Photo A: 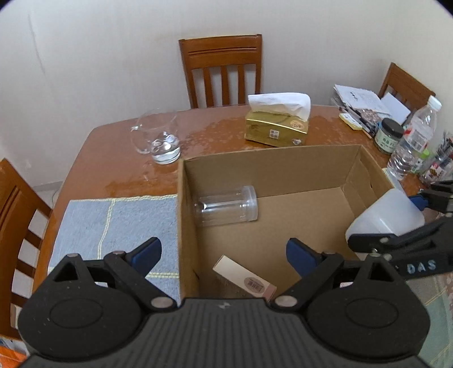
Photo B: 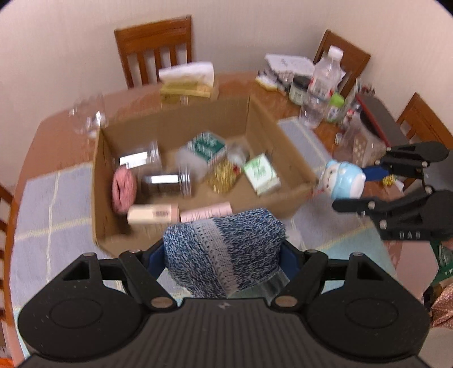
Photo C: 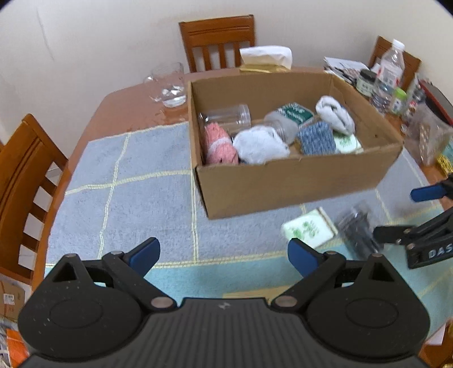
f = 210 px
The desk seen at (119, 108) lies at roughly 513 millimetres from the camera.
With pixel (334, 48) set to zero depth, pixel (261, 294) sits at -755 millimetres.
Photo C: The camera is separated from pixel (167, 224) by 281 millimetres.
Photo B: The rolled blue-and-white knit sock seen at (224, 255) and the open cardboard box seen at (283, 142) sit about 248 millimetres from each other.
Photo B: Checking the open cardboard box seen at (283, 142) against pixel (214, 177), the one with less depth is the open cardboard box seen at (283, 142).
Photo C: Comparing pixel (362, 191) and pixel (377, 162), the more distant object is pixel (362, 191).
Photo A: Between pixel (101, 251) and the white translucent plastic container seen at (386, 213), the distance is 386 millimetres.
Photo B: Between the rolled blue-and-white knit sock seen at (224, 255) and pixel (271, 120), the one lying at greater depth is pixel (271, 120).
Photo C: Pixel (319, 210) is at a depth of 257 millimetres.
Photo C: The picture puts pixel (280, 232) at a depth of 263 millimetres.
